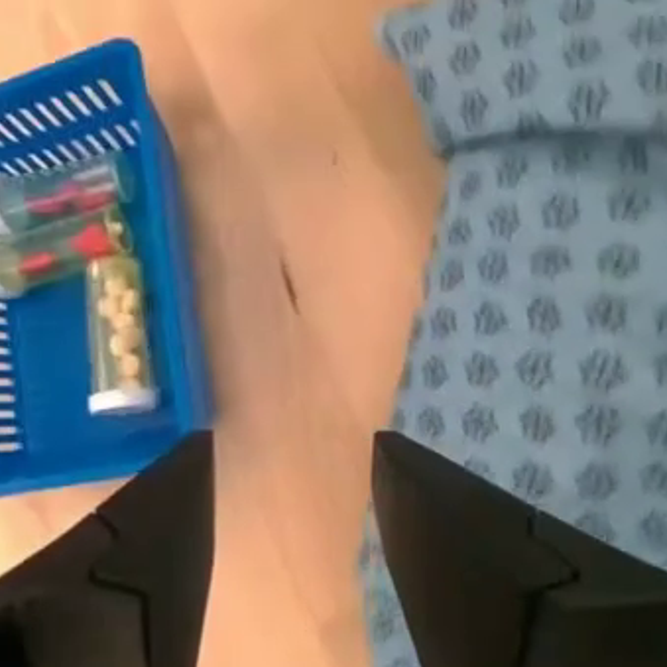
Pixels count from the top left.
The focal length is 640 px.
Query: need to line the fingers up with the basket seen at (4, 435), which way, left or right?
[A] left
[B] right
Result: [A]
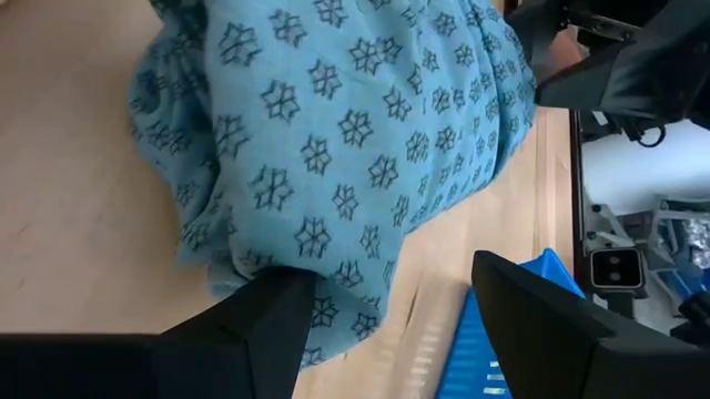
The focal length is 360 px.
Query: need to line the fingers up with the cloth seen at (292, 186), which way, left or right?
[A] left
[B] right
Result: [A]
